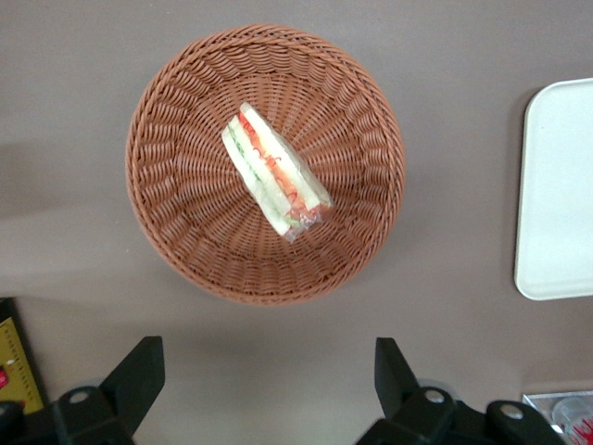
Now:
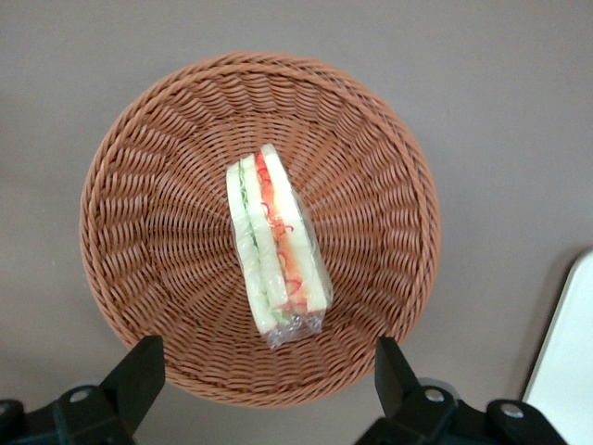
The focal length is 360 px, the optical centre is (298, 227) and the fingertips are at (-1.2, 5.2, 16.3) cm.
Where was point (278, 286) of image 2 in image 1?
[281, 200]
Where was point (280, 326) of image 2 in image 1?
[293, 227]
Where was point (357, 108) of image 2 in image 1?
[298, 49]
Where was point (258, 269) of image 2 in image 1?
[264, 194]
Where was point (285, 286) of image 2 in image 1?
[286, 199]
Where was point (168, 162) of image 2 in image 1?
[177, 145]
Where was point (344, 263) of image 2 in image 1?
[335, 174]
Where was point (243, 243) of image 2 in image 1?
[249, 181]
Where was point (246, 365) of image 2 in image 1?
[289, 275]
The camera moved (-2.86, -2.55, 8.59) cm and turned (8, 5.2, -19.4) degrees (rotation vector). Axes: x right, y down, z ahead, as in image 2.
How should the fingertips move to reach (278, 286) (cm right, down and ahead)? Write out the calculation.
In image 1: (281, 200)
Lens distortion: small
With the camera's turn undone = (281, 200) rotated by (-8, -5.2, 19.4) degrees = (250, 240)
Disparity in y = 240 − 286 = -46 px
Pixels from centre = 240 − 227 = 13 px
Depth = (focal length × move down − pixels from centre × move ahead) ÷ disparity = (360 × (-2.55) − 13 × 8.59) ÷ (-46) = (-918 − 111.67) ÷ (-46) = -1029.67 ÷ (-46) = 22.4 cm
Right of the camera = (x − centre x) × depth ÷ focal length = (278 − 298) × 22.4 ÷ 360 = -1.2 cm
Down from the camera = (y − centre y) × depth ÷ focal length = (286 − 227) × 22.4 ÷ 360 = 3.7 cm
From the fingertips = (right, down, depth) − fingertips = (-1.2, 3.7, 22.4) − (-1.2, 5.2, 16.3) = (0.0, -1.5, 6.1) cm
If I closed now, would that point be between the fingertips? no
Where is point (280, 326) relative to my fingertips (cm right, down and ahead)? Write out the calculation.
In image 1: (293, 227)
Lens distortion: small
With the camera's turn undone = (293, 227) rotated by (-8, -5.2, 19.4) degrees = (252, 270)
Disparity in y = 270 − 326 = -56 px
Pixels from centre = 270 − 227 = 43 px
Depth = (focal length × move down − pixels from centre × move ahead) ÷ disparity = (360 × (-2.55) − 43 × 8.59) ÷ (-56) = (-918 − 369.37) ÷ (-56) = -1287.37 ÷ (-56) = 23.0 cm
Right of the camera = (x − centre x) × depth ÷ focal length = (280 − 298) × 23.0 ÷ 360 = -1.1 cm
Down from the camera = (y − centre y) × depth ÷ focal length = (326 − 227) × 23.0 ÷ 360 = 6.3 cm
From the fingertips = (right, down, depth) − fingertips = (-1.1, 6.3, 23.0) − (-1.2, 5.2, 16.3) = (0.1, 1.1, 6.7) cm
If I closed now, would that point be between the fingertips? no
